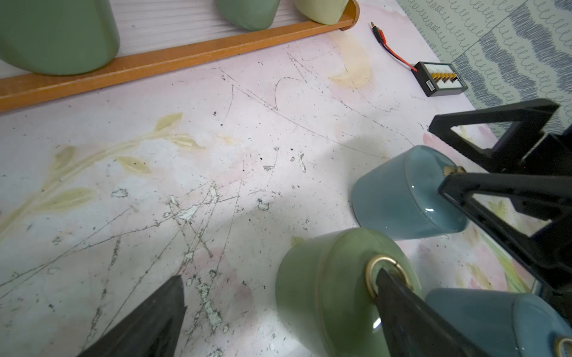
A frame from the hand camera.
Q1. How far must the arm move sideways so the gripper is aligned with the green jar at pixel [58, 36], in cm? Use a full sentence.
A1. Laterally, the green jar at pixel [58, 36] lies away from the gripper tips by 13.6 centimetres left.

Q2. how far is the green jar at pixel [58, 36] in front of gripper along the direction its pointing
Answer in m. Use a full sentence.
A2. The remaining forward travel before the fingers are even with the green jar at pixel [58, 36] is 0.082 metres.

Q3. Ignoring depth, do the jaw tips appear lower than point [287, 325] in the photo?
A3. No.

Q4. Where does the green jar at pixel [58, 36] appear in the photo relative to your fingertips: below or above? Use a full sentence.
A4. The green jar at pixel [58, 36] appears above the fingertips in the photo.

